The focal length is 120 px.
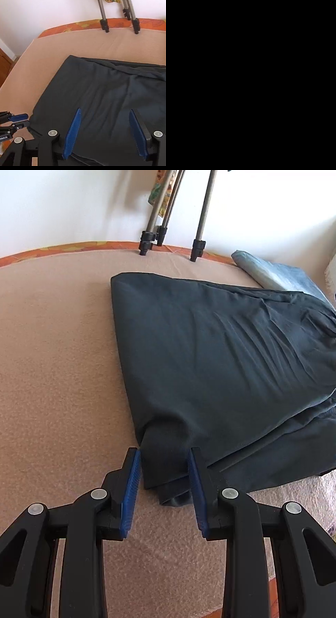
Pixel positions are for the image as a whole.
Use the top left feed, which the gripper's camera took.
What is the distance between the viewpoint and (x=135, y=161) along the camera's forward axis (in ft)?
0.516

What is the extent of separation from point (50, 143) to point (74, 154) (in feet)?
0.607

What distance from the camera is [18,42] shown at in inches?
48.96

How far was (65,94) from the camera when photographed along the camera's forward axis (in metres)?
0.324

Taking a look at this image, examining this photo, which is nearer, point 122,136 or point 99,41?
point 122,136

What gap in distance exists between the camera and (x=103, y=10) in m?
0.352

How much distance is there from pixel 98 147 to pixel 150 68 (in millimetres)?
188

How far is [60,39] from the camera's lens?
0.534m

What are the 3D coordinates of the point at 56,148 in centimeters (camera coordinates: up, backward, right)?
(-4.2, -6.9, -1.8)

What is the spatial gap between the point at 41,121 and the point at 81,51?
0.265 m

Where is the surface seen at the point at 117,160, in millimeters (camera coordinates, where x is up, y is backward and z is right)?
(-135, -174, 53)

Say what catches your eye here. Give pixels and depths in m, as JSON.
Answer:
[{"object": "pants", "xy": [137, 99], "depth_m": 0.216}]

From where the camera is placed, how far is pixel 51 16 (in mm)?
635

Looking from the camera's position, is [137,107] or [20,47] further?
[20,47]

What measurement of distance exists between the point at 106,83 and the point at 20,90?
0.400 m

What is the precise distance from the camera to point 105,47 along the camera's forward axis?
377 mm

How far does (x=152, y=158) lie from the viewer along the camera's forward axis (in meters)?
0.056

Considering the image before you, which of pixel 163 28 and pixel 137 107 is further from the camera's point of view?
pixel 163 28
